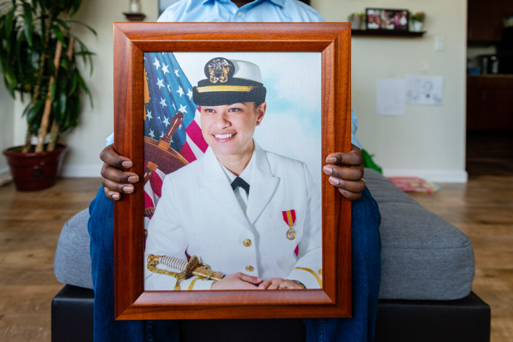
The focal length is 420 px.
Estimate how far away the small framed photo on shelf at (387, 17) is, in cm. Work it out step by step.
Edge pixels: (366, 18), (408, 19)
True span ≈ 36.8 cm
Apparent span = sqrt((408 - 366)^2 + (19 - 18)^2) = 42 px
Distance = focal length * true span / apparent span = 420 * 36.8 / 42 = 368.0 cm
